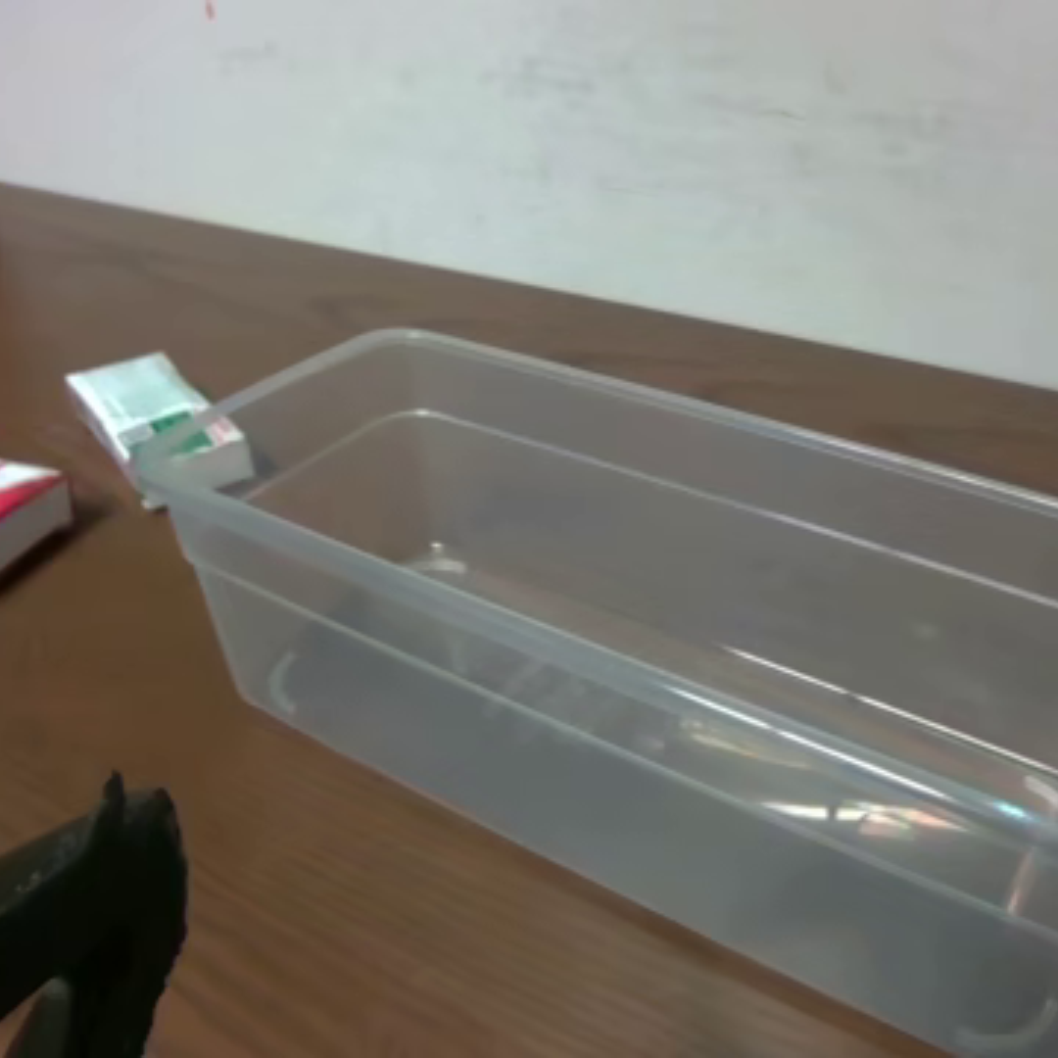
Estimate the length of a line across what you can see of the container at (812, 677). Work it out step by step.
Real size ≈ 15.9 cm
Opposite edges: (634, 900), (772, 423)
Size in pixels = √((772 - 634)² + (900 - 423)²) = 497 px
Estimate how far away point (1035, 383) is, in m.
0.575
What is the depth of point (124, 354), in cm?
58.8
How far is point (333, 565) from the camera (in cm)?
25.5
